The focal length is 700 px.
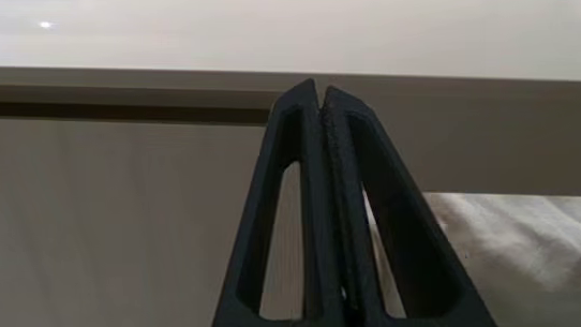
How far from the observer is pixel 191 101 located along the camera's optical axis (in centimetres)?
41.5

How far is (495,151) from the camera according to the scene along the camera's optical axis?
0.441 metres

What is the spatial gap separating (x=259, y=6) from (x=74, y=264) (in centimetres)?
23.4

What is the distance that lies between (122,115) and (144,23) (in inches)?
2.37

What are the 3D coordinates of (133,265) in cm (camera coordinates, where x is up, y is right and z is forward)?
(-7.5, -11.6, 51.5)

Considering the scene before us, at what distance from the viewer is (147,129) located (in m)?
0.419

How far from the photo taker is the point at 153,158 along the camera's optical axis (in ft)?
1.430

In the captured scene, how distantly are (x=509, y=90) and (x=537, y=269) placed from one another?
1.263ft

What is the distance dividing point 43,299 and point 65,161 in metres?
0.164

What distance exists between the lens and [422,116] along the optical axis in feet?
1.378

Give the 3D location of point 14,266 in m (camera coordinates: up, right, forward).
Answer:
(-0.077, -0.207, 0.520)

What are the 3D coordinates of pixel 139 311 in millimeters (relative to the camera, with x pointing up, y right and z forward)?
(-118, -121, 560)

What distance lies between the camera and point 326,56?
16.12 inches

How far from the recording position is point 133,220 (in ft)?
1.570

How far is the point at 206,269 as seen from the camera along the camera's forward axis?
52.0 centimetres

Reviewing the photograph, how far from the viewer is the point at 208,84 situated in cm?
40.1

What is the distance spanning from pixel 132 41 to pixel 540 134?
0.252 metres

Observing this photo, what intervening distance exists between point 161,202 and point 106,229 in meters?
0.052
